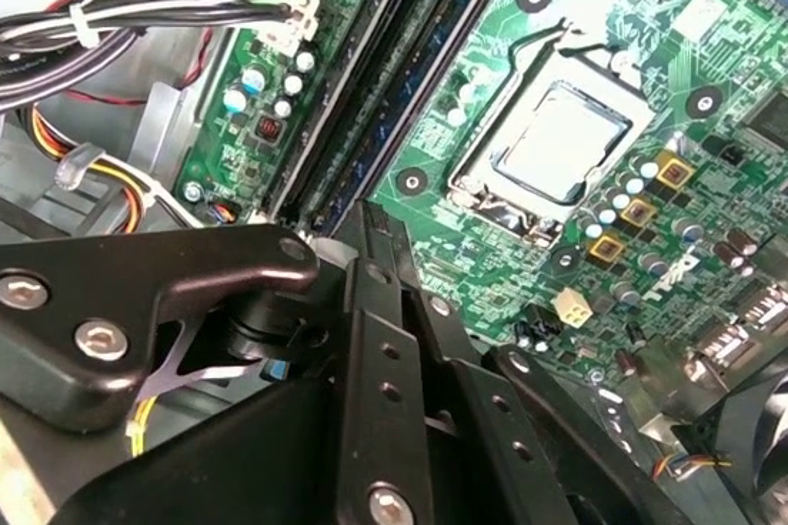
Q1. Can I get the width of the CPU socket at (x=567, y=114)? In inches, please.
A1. 2.0 in.

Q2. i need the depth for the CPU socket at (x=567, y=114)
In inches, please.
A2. 7.8 in.

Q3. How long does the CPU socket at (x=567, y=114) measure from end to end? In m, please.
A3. 0.072 m.

